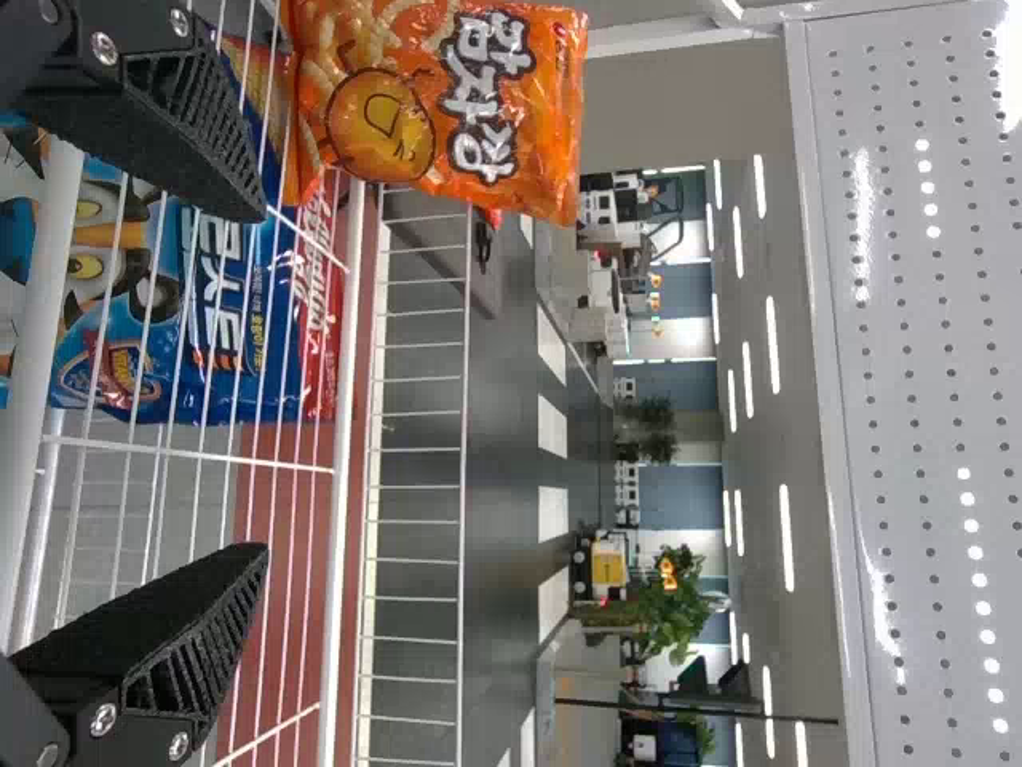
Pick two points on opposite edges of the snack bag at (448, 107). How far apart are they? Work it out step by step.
Physical size ≈ 20.5 cm
Edges: (298, 98), (582, 116)
Apparent size = √((582 − 298)² + (116 − 98)²) = 285 px
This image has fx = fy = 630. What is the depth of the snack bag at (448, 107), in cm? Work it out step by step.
Depth = focal length × physical size / apparent size = 630 × 20.5 / 285 = 45.3 cm
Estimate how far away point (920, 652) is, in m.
0.35
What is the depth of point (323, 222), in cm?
48.0
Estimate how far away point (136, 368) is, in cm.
40.7
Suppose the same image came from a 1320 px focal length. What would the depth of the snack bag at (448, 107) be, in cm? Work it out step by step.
Depth = focal length × physical size / apparent size = 1320 × 20.5 / 285 = 94.9 cm
